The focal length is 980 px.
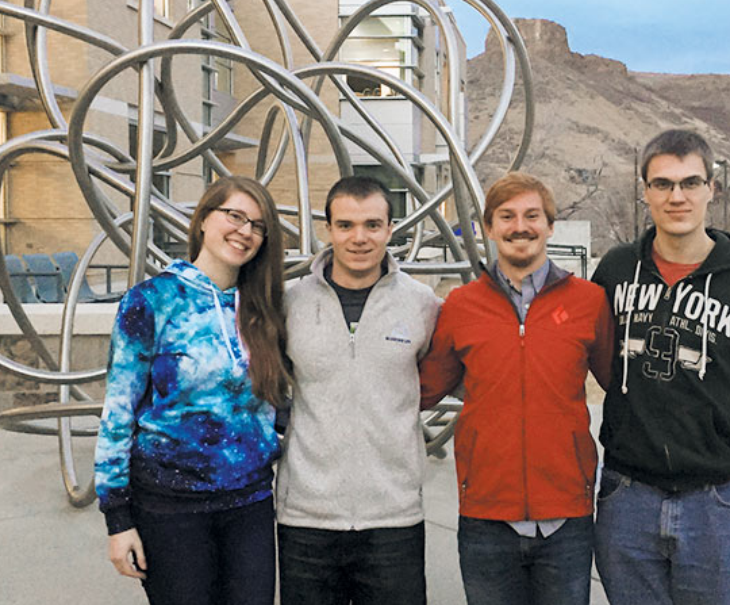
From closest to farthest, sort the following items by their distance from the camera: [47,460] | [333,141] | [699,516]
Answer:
[699,516] → [333,141] → [47,460]

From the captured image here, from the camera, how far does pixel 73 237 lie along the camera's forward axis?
1437 cm

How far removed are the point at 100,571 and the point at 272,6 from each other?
9.17 feet

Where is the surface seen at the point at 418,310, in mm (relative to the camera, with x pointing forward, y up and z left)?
(2461, -20, -135)

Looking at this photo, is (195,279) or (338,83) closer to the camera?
(195,279)

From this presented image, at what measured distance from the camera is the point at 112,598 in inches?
125

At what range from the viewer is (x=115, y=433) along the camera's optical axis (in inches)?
92.3

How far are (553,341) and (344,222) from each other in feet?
1.93

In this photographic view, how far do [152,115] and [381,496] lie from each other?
1.57 m

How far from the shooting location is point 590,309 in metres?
2.42

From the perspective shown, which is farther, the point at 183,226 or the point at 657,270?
the point at 183,226

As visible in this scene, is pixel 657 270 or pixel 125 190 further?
pixel 125 190

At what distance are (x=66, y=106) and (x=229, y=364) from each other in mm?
13146

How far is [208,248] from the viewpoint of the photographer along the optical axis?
2.46 m

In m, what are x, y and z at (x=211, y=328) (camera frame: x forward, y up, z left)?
(2.40, -0.06, 0.37)

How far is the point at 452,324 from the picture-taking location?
8.04 ft

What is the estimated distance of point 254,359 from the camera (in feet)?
7.83

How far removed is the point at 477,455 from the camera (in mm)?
2417

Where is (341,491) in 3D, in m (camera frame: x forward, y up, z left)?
(2.38, -0.46, 0.06)

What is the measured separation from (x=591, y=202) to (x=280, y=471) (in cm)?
6915

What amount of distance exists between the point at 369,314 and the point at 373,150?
188 cm

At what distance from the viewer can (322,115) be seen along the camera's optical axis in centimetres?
322

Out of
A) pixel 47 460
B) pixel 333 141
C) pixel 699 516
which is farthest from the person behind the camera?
pixel 47 460
